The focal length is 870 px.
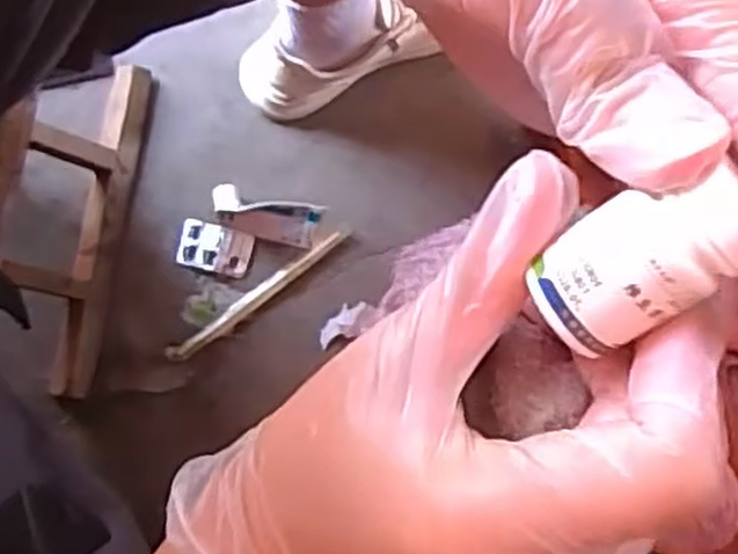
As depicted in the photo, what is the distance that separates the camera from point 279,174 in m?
0.865

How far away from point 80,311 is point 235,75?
11.08 inches

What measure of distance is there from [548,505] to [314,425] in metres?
0.063

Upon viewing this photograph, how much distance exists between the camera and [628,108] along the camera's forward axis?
0.184m

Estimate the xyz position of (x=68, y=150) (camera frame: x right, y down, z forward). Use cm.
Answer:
(-28.3, -12.0, 79.8)

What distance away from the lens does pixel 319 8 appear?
0.714 m

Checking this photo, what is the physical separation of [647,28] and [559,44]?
0.060 ft

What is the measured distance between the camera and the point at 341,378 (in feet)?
0.712

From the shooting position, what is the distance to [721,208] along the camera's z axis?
17.3 centimetres

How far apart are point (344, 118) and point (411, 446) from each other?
727mm

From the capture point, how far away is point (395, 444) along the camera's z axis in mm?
197

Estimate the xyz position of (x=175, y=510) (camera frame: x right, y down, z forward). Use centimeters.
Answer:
(-5.4, 6.4, 24.0)

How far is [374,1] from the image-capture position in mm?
771

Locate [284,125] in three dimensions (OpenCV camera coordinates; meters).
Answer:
(-0.087, -0.155, 0.879)

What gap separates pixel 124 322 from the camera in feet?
2.794

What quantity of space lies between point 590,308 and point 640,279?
12 millimetres

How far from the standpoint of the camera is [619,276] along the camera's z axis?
0.596 ft

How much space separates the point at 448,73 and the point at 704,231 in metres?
0.741
